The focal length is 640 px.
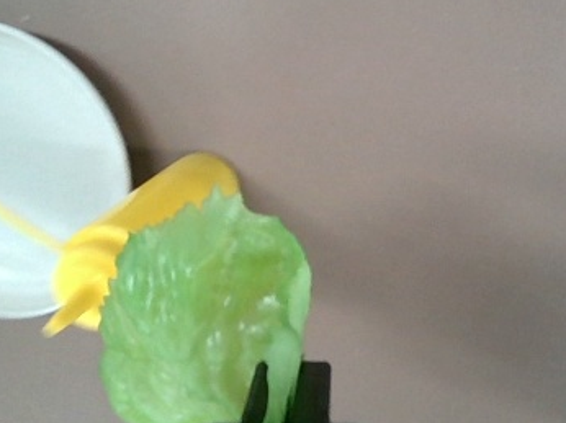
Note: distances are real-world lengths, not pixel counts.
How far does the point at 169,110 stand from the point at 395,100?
0.467 ft

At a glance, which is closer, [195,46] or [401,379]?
[195,46]

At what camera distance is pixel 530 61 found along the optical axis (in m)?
0.349

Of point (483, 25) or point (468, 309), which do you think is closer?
point (483, 25)

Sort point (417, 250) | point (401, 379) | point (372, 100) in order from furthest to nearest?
point (401, 379)
point (417, 250)
point (372, 100)

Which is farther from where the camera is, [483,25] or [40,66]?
[40,66]

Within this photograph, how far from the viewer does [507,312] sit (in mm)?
402

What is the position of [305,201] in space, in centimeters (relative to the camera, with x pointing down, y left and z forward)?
(-0.7, -1.5, 40.5)

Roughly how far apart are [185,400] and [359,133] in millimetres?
245

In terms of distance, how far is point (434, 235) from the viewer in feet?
1.293

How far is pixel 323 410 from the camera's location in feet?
0.454

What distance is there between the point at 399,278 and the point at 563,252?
10.3 cm

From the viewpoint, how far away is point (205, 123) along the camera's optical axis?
40.2 cm

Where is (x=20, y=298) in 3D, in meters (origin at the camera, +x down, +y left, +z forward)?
(0.059, 0.178, 0.454)

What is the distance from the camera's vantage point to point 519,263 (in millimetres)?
389

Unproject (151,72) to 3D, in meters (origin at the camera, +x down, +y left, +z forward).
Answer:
(-0.087, 0.082, 0.399)

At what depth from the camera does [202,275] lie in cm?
16.7

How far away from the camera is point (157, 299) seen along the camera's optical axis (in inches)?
6.64

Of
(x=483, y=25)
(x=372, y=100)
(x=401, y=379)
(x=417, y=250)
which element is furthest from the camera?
(x=401, y=379)

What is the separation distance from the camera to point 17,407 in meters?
0.512

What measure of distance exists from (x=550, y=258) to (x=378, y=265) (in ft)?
0.353

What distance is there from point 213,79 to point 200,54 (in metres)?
0.017

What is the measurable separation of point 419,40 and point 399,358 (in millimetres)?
211
